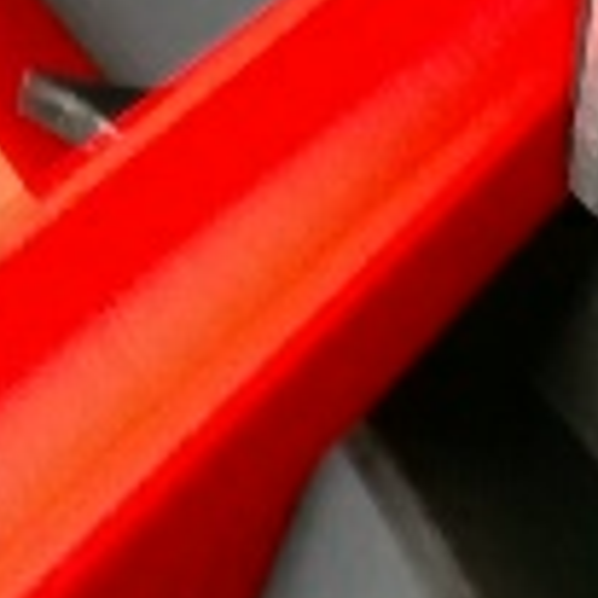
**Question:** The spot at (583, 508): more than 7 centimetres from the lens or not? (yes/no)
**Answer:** Yes

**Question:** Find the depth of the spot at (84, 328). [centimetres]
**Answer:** 12.8 centimetres

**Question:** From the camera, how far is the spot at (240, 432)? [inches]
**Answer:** 4.9 inches

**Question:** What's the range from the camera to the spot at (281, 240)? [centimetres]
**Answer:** 13.0 centimetres

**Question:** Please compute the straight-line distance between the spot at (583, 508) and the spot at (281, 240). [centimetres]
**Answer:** 6.5 centimetres

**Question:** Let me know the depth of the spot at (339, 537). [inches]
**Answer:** 8.7 inches

